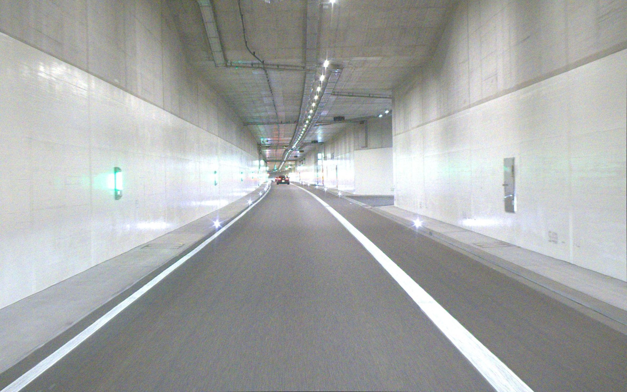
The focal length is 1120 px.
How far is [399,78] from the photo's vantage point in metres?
43.5

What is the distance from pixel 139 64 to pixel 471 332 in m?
13.0

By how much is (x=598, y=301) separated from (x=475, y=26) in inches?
620

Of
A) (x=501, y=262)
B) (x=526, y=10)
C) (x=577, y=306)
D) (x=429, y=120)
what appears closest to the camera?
(x=577, y=306)

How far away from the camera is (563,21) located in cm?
1830

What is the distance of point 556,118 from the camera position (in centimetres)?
1905

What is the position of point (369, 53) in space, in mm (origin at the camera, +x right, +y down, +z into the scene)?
(1768, -4208, 34128)

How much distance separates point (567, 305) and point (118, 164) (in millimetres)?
9159

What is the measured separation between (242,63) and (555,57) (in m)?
17.2

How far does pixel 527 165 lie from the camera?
21.9 meters

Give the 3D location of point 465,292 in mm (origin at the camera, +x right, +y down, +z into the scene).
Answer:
(1889, 1225, 13751)

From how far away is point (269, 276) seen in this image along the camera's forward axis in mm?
16053

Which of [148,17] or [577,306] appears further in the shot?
[148,17]

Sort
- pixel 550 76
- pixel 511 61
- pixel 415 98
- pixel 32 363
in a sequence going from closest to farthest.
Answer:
pixel 32 363 → pixel 550 76 → pixel 511 61 → pixel 415 98

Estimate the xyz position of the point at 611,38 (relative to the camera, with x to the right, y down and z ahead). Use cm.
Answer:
(414, -210, 1542)

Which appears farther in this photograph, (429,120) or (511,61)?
(429,120)

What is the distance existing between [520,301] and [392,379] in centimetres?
489

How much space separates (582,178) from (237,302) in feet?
23.0

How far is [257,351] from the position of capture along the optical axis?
9.53m

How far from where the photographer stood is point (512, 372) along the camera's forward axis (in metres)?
8.38

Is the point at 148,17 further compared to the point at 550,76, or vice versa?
the point at 148,17

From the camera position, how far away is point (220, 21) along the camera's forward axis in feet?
97.9

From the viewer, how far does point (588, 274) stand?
15.5 metres
